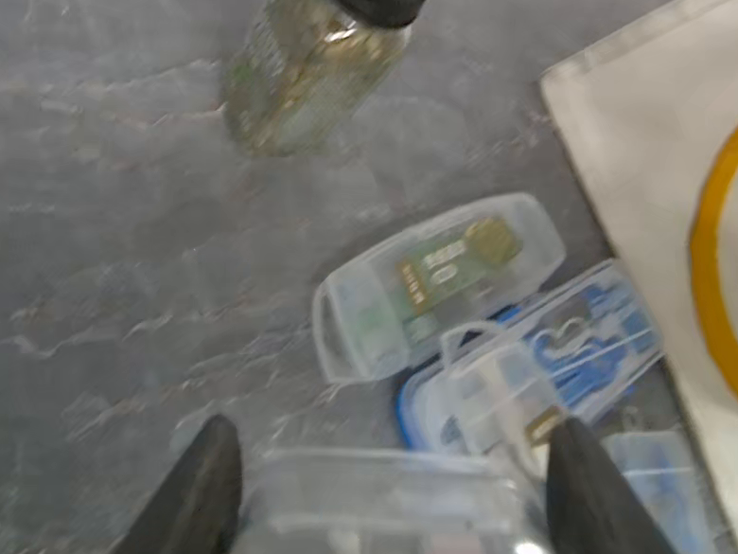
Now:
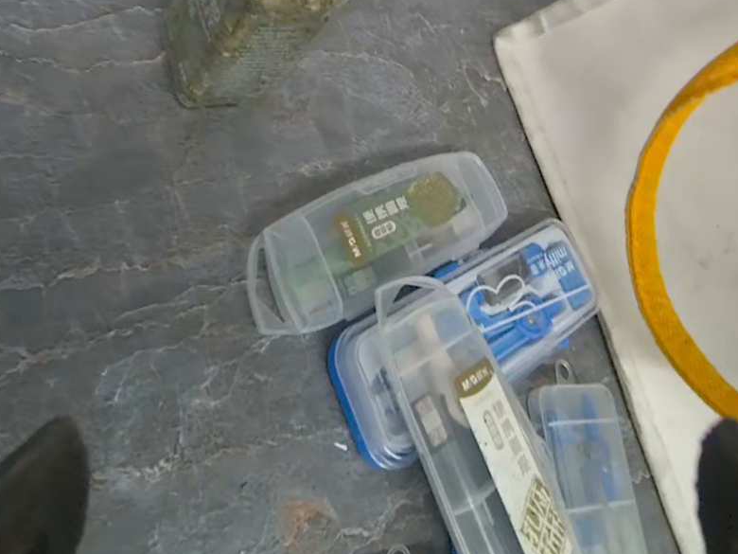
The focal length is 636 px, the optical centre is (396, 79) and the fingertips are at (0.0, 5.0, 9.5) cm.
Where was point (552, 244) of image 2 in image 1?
[611, 286]
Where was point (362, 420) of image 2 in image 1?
[433, 472]
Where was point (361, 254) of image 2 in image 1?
[424, 299]
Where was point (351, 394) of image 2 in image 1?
[420, 444]
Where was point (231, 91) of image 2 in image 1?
[292, 139]
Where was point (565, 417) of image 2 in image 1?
[638, 466]
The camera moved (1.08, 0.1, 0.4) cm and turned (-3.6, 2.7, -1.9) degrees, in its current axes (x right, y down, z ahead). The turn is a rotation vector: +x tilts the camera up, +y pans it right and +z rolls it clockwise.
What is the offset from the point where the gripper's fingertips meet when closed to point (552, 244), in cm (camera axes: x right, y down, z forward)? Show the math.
Same point in image 1: (611, 286)
Lens distortion: small, but non-square pixels can throw off triangulation
Depth by eye ~ 33.3 cm
Right of the camera ~ 8.1 cm
Down from the camera ~ 8.1 cm
From the fingertips = (right, down, depth) - fingertips = (8.1, 8.1, 33.3) - (0.0, 5.0, 9.5) = (8.1, 3.1, 23.8) cm
If I closed now, would that point be between the fingertips? no
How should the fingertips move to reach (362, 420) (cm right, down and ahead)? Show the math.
Same point in image 1: (433, 472)
Lens distortion: small
With the camera's turn undone = (433, 472) rotated by (3.6, -2.7, 1.9) degrees = (390, 419)
Shift in x = 390 - 362 = 28 px
Pixels from centre = 390 - 396 = -6 px
Depth = (focal length * move right - pixels from centre * move ahead) / shift = (636 * 1.08 - (-6) * 0.4) / 28 = (686.88 - (-2.4)) / 28 = 689.28 / 28 = 24.6 cm
Right of the camera ~ -1.3 cm
Down from the camera ~ 12.4 cm
From the fingertips = (right, down, depth) - fingertips = (-1.3, 12.4, 24.6) - (0.0, 5.0, 9.5) = (-1.3, 7.4, 15.1) cm
If I closed now, would that point be between the fingertips? no
